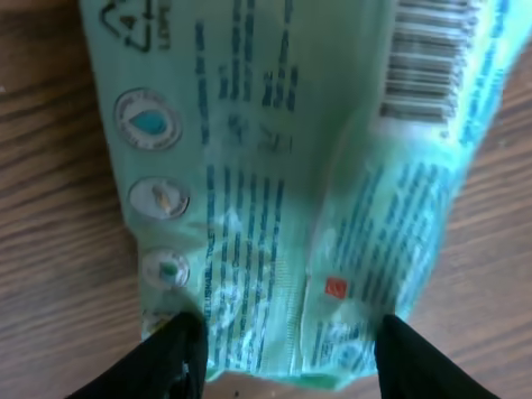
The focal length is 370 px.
measured fingertip distance to the teal wipes packet at [299, 110]	2.3 in.
